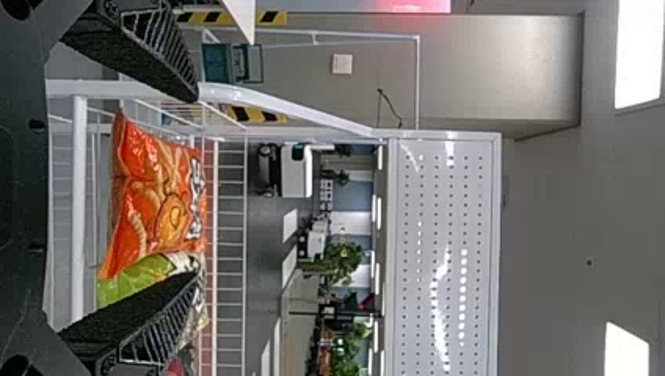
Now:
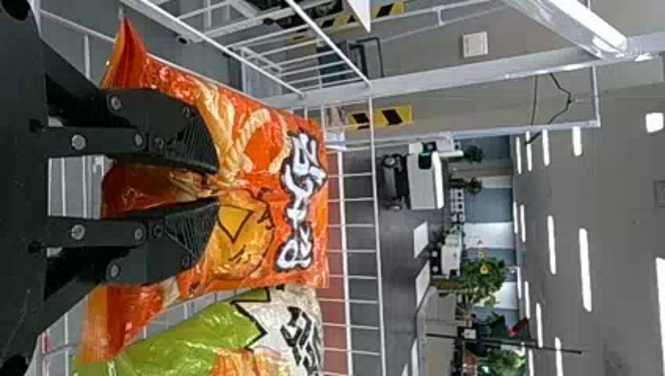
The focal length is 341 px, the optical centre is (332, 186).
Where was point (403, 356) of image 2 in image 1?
[266, 332]
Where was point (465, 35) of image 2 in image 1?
[335, 54]
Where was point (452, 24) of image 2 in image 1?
[324, 46]
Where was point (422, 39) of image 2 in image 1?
[300, 50]
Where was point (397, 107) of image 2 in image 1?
hidden
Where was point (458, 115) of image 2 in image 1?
hidden
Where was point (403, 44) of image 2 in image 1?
[284, 51]
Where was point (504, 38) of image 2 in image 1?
[364, 63]
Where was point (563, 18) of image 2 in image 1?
[333, 126]
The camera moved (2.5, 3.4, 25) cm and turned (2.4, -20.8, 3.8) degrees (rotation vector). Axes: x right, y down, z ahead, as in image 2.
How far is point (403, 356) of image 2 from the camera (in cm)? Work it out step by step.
In image 1: (266, 332)
Lens distortion: small
With the camera's turn undone = (266, 332) rotated by (-2.4, 20.8, -3.8) degrees = (402, 350)
Shift in y = 350 - 356 = -6 px, too small to triangulate
Depth by eye ~ 535.4 cm
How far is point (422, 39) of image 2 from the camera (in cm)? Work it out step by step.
In image 1: (300, 50)
Lens distortion: small
With the camera's turn undone = (300, 50) rotated by (-2.4, 20.8, -3.8) degrees = (417, 61)
Shift in y = 61 - 39 = 22 px
Pixels from centre = 61 - 186 = -125 px
Depth = (focal length * move down - pixels from centre * move ahead) / shift = (341 * 3.4 - (-125) * 25) / 22 = (1159.4 - (-3125)) / 22 = 4284.4 / 22 = 194.7 cm
